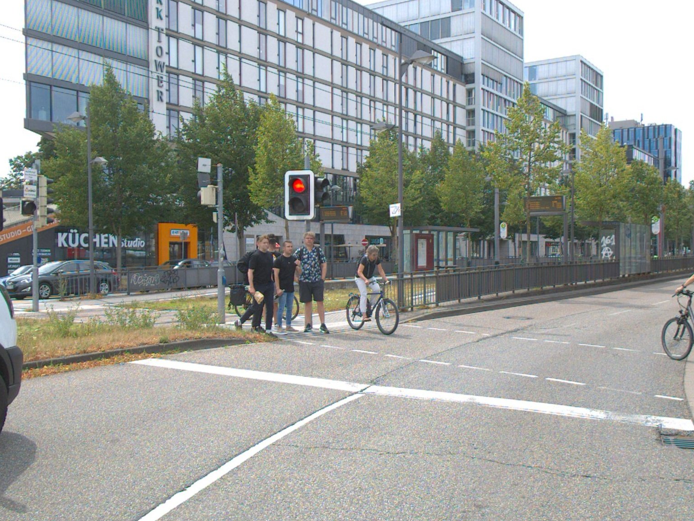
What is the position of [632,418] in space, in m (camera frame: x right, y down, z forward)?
(2.80, 1.47, 7.24)

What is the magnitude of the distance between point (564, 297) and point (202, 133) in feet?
87.1

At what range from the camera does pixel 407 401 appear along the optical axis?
7658mm

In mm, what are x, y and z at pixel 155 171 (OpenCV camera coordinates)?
(-10005, -4440, 38231)

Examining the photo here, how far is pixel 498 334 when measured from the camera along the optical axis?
48.5ft

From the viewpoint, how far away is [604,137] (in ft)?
116

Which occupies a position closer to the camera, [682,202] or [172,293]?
[172,293]

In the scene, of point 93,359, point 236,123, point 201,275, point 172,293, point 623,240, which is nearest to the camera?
point 93,359

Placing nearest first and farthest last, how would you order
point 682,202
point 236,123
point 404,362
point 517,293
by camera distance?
point 404,362
point 517,293
point 236,123
point 682,202

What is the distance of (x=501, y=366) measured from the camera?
10398 millimetres

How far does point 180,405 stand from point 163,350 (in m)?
3.79

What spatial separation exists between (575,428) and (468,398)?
149cm

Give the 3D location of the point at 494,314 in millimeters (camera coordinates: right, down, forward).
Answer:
(3890, 1355, 19459)

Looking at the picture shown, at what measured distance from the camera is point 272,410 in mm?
7070

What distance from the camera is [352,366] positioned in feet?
33.5

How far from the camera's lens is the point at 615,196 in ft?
117

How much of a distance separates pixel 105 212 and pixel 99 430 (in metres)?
34.6

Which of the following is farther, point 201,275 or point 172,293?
point 201,275

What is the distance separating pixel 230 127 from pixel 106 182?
9258mm

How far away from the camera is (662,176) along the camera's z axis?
48.4 meters

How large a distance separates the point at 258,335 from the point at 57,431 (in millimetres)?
6900

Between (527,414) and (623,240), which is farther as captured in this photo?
(623,240)

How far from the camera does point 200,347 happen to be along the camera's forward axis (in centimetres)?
1144
